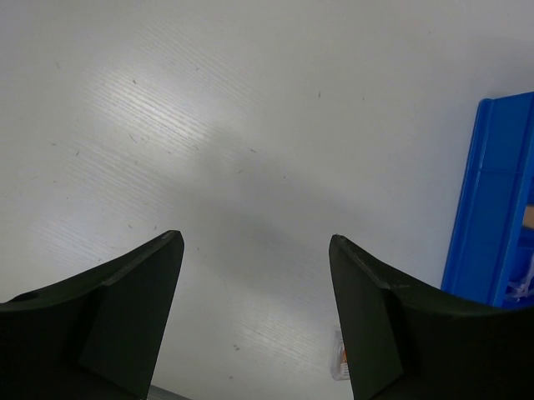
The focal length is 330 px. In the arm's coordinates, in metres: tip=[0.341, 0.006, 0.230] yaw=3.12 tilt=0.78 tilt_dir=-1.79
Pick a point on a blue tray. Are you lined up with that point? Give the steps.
Blue tray: pixel (490, 252)
Going straight down, the gripper lands at: (223, 194)
Gap right in the picture ~ 0.295 m
Gap up in the picture ~ -0.062 m
Picture right, in the arm's axes = (cos(yaw), sin(yaw)) = (cos(3.12), sin(3.12)) = (-1.000, 0.022)
Picture up, in the arm's axes = (-sin(yaw), cos(yaw)) = (-0.022, -1.000)
Move = gap right * picture right + gap up * picture up = 0.295 * (-1.000, 0.022) + (-0.062) * (-0.022, -1.000) = (-0.294, 0.068) m
Target = tip + move = (0.341, 0.006) + (-0.294, 0.068) = (0.047, 0.074) m
Distance to move = sqrt((-0.294)**2 + 0.068**2) = 0.302 m
Lined up (within 0.02 m)? 0.302 >= 0.02, so no
